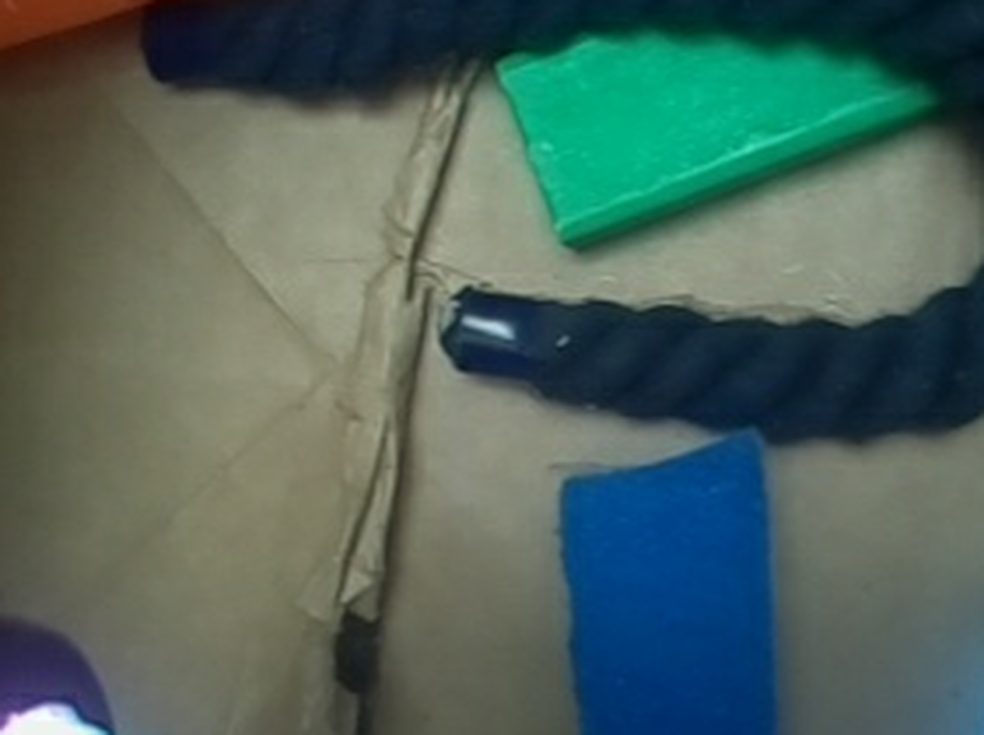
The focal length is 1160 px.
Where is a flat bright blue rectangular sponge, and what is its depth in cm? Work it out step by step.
Position in the image: (674, 701)
Opposite edges: (580, 708), (775, 694)
Apparent size = √((775 − 580)² + (708 − 694)²) = 196 px
Real size ≈ 2.7 cm
Depth = focal length × real size / apparent size = 1160 × 2.7 / 196 = 16.0 cm
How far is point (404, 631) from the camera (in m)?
0.182
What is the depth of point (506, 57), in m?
0.178
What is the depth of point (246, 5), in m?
0.178
